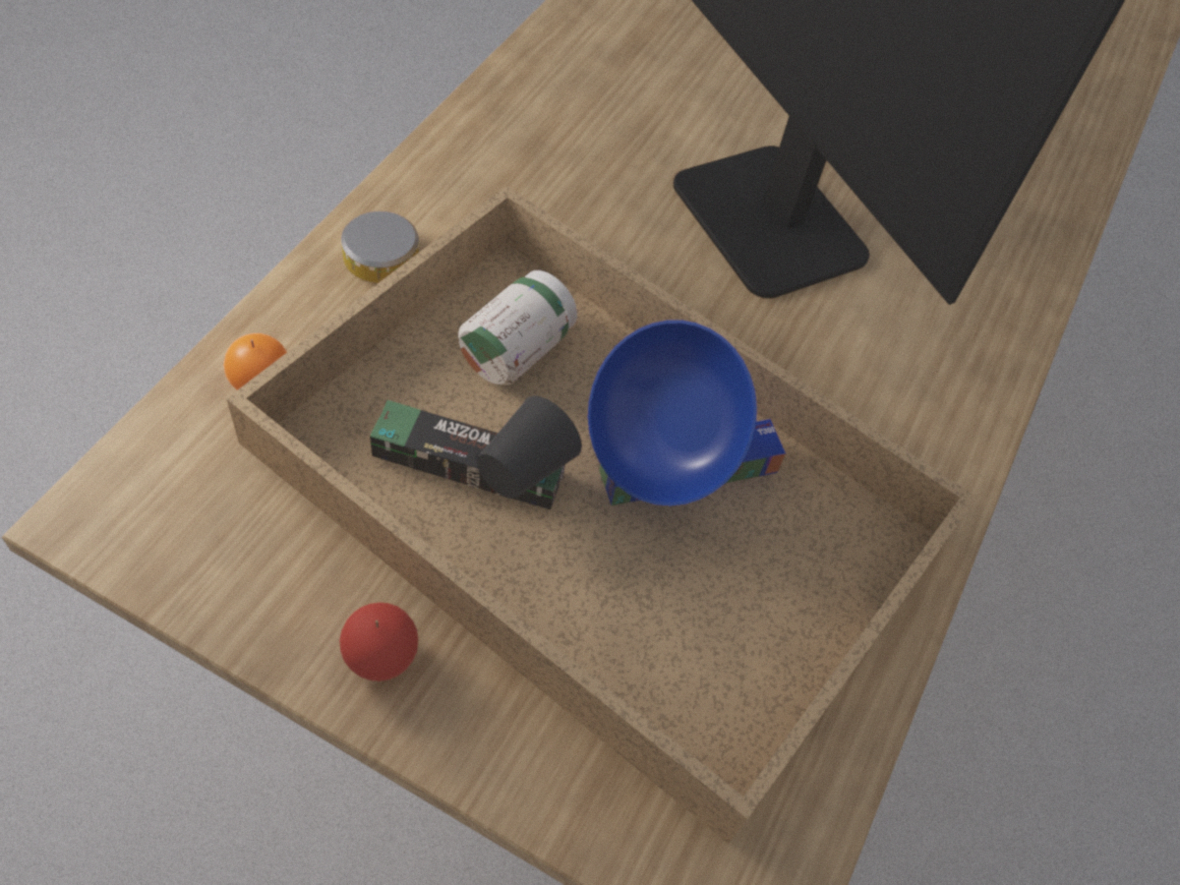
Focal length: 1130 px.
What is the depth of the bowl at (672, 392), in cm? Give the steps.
Real span ≈ 17.4 cm
Edges: (672, 321), (672, 504)
Span in pixels = 504 − 321 = 183 px
Distance = focal length × real span / span in pixels = 1130 × 17.4 / 183 = 107.4 cm
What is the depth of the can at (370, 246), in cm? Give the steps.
Real span ≈ 8.8 cm
Edges: (346, 265), (407, 219)
Span in pixels = √((407 − 346)² + (265 − 219)²) = 76 px
Distance = focal length × real span / span in pixels = 1130 × 8.8 / 76 = 130.8 cm
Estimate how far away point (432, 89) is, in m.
2.505
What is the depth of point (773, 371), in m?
1.145
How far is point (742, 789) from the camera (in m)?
0.974
